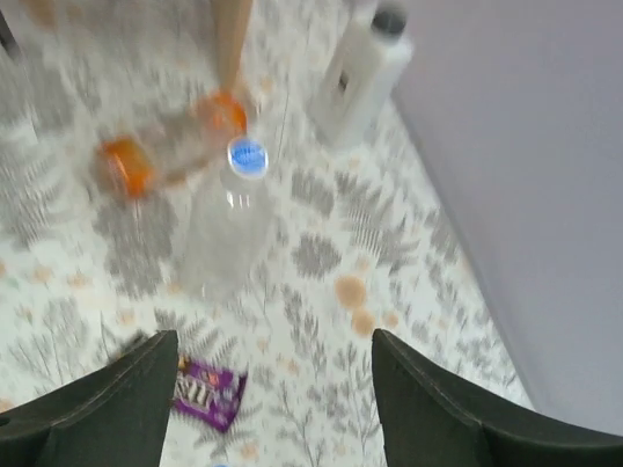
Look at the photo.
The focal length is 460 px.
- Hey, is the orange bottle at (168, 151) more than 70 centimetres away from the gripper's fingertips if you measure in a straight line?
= No
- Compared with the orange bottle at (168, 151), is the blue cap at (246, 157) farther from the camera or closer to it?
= closer
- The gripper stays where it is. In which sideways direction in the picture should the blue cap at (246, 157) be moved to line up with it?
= right
